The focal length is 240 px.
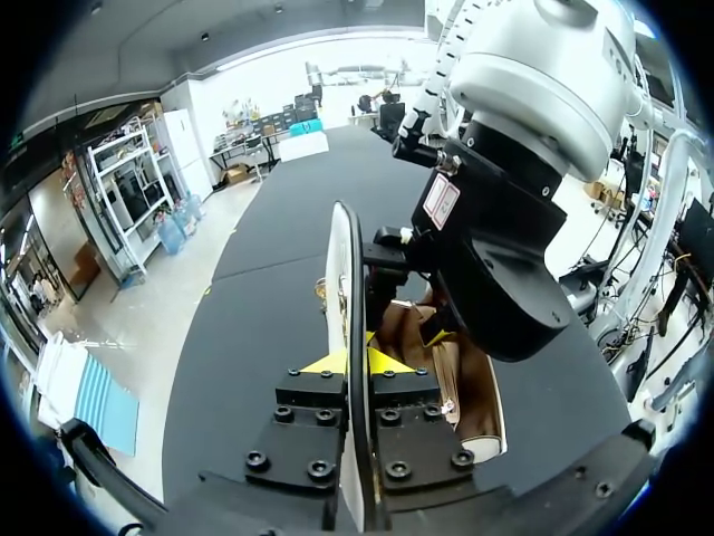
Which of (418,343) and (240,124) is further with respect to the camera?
(240,124)

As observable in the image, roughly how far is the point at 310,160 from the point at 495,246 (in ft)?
4.279

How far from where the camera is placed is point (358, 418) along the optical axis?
0.249 ft

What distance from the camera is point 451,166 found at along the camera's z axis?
0.108 m

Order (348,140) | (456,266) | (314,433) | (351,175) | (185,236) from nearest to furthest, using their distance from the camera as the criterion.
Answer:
(314,433), (456,266), (351,175), (348,140), (185,236)

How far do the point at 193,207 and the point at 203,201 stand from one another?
1162mm

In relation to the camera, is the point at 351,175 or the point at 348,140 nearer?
the point at 351,175

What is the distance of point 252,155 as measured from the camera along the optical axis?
14.237 ft

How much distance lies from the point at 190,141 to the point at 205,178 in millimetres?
890

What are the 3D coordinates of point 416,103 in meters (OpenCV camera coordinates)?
(0.027, -0.073, 0.086)

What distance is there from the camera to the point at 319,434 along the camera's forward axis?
60mm

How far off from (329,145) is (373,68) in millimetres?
629

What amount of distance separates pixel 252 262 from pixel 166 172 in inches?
160.72

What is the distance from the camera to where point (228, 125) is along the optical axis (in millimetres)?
3995

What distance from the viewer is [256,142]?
3.760 metres

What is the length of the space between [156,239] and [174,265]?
0.980 metres

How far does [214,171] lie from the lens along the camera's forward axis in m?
4.145

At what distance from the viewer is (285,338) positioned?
13.44 inches

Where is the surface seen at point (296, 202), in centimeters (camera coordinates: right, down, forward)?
(-20.1, -20.9, 74.5)

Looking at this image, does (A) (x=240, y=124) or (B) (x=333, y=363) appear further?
(A) (x=240, y=124)

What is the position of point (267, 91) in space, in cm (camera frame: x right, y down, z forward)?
(-189.0, -368.1, 370.6)

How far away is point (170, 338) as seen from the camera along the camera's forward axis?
132.2cm

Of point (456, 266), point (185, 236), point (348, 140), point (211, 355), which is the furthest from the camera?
point (185, 236)
